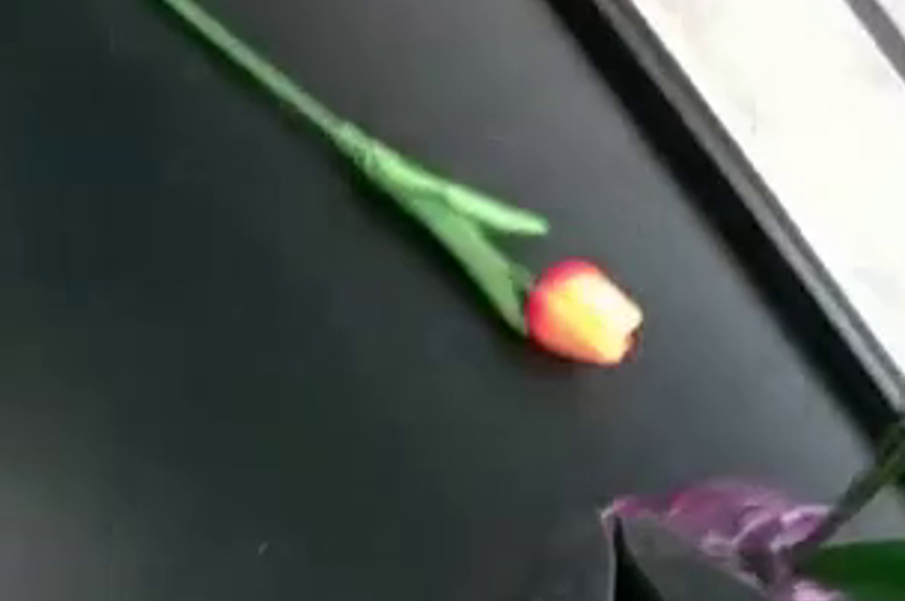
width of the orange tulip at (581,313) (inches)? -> 1.9 inches
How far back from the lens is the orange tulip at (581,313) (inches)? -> 15.7 inches
